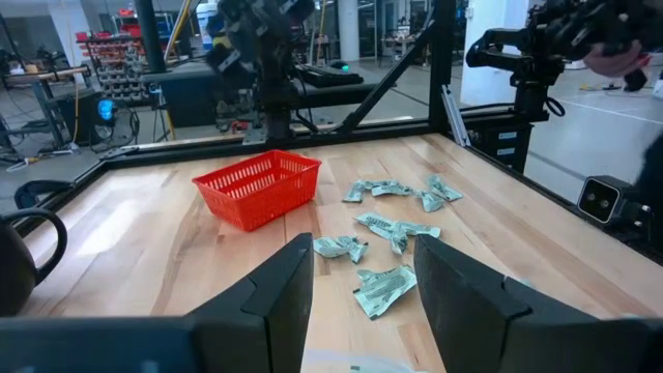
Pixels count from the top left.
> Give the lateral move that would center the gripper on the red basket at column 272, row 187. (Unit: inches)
3.9in to the left
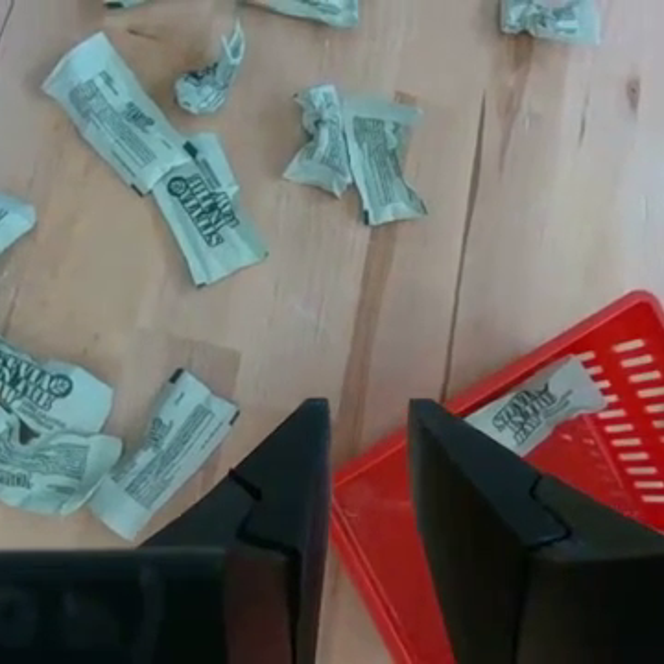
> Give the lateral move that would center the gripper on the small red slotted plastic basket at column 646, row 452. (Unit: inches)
5.0in to the right
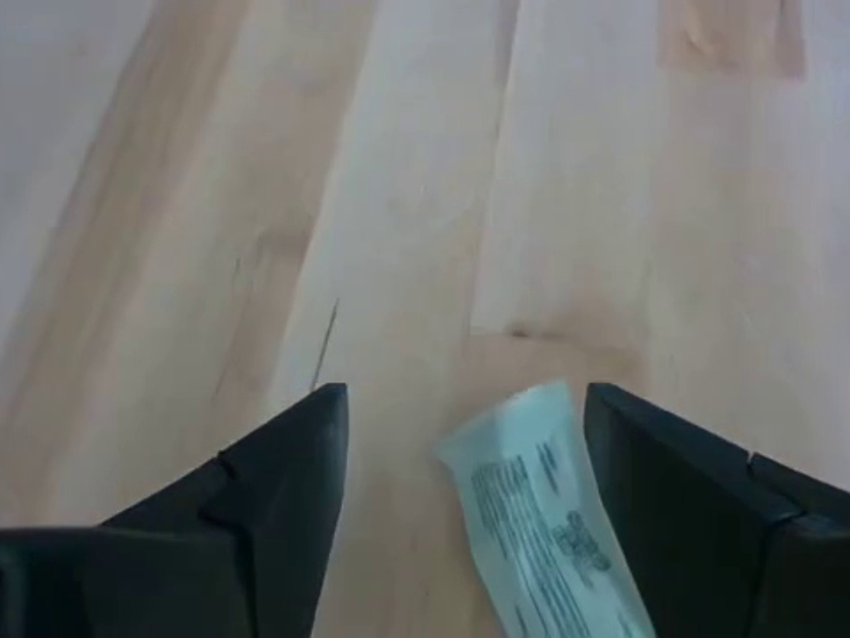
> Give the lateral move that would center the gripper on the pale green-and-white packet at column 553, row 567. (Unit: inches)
0.6in to the right
